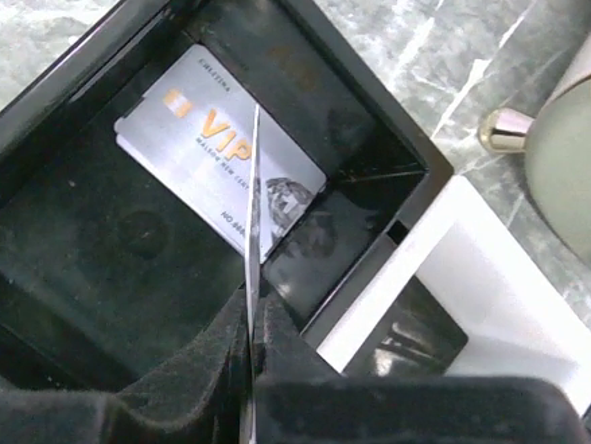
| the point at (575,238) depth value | 11.4 inches |
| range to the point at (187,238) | 9.2 inches |
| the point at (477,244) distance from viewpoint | 8.2 inches |
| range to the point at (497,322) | 10.0 inches |
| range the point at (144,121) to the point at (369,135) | 3.7 inches |
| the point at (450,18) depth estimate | 11.6 inches |
